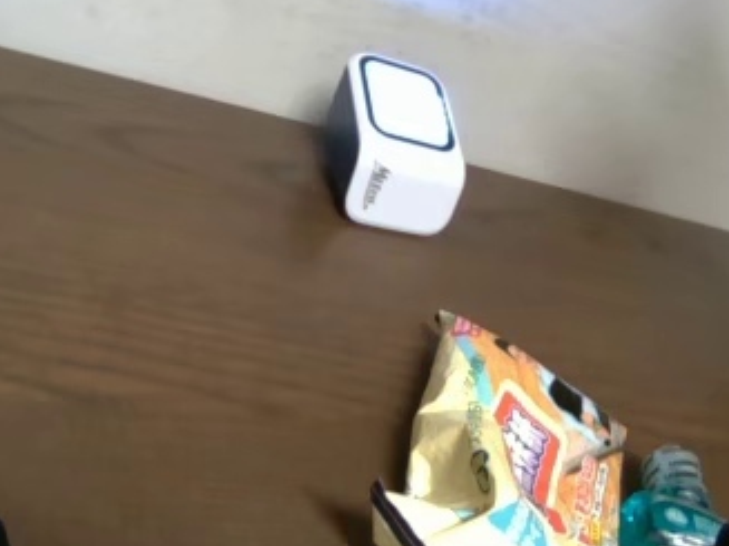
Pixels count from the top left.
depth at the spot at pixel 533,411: 14.3 in
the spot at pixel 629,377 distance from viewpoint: 20.2 in
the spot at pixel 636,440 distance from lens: 17.9 in
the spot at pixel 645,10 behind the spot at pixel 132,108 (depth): 4.7 in
